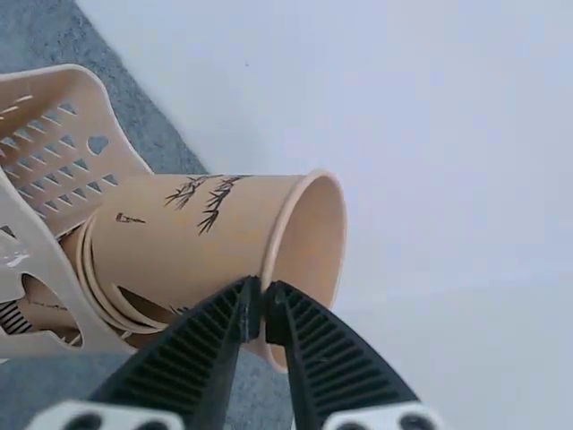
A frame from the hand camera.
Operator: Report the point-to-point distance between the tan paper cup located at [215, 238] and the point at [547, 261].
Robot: 20.2 inches.
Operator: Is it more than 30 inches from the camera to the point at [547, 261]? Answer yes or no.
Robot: No.
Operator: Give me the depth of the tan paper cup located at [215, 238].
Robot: 5.6 inches.
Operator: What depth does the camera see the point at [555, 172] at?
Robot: 17.7 inches.
